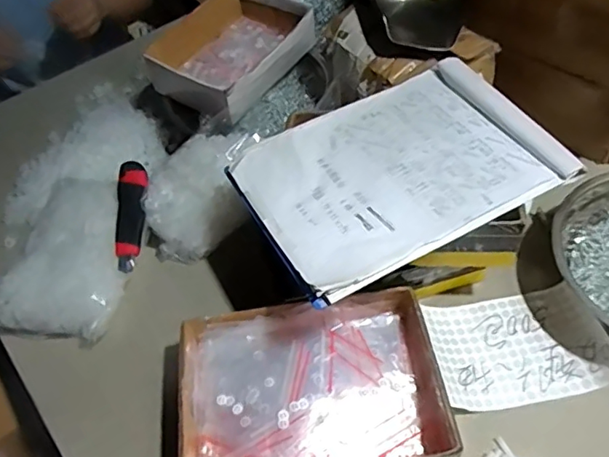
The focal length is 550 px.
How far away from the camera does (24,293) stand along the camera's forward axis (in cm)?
65.7

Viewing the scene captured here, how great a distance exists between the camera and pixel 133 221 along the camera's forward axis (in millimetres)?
683

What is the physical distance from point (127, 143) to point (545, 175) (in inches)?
23.03

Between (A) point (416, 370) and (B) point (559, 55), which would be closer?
(A) point (416, 370)

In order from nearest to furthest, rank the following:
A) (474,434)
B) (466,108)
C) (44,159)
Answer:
(474,434)
(466,108)
(44,159)

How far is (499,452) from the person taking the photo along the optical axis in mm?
537

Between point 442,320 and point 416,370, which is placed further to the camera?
point 442,320

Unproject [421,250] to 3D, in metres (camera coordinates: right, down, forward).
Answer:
(0.107, 0.020, 0.504)

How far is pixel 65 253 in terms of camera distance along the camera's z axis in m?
0.67

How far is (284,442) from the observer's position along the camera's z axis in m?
0.52

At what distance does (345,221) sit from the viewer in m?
0.53

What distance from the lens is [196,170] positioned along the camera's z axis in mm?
713

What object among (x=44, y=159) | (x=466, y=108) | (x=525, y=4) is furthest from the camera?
(x=44, y=159)

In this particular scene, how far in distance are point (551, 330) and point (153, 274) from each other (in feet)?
1.62

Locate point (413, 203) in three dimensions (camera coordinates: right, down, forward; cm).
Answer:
(10.7, -2.5, 54.1)

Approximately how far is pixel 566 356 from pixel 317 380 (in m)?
0.27

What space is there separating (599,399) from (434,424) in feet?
0.58

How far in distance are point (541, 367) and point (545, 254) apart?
15.4 centimetres

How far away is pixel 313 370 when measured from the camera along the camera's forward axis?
21.72 inches

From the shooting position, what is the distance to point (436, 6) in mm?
768

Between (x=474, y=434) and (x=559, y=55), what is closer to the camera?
(x=474, y=434)

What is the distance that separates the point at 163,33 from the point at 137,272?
1.200ft

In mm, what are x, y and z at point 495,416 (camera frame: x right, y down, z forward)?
(193, 190, 558)
